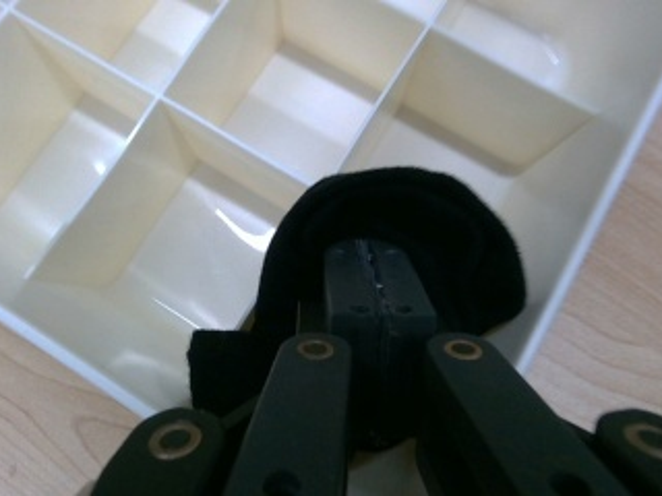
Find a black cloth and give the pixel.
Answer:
(423,222)

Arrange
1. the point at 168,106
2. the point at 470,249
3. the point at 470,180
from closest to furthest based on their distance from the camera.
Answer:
the point at 470,249
the point at 168,106
the point at 470,180

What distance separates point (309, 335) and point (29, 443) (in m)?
0.147

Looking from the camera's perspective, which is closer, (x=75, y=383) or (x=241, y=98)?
(x=75, y=383)

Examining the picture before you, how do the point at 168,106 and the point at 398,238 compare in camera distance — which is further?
the point at 168,106

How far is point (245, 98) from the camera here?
18.8 centimetres

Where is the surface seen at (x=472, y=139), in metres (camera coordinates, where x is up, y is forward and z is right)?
(0.044, 0.182, 0.057)

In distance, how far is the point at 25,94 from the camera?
0.526ft

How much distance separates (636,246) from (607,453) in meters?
0.154

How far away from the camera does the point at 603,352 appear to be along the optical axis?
0.172 metres

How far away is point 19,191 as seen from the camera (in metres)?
0.176

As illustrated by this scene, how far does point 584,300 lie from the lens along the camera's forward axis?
176mm

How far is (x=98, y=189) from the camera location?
0.130 meters

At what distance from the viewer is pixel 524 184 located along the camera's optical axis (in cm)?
17.2

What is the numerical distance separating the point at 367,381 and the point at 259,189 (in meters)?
0.105

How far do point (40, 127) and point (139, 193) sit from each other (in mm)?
61

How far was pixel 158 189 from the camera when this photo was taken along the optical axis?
0.163m

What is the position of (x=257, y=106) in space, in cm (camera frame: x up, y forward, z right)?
(5.9, 18.7, -3.1)
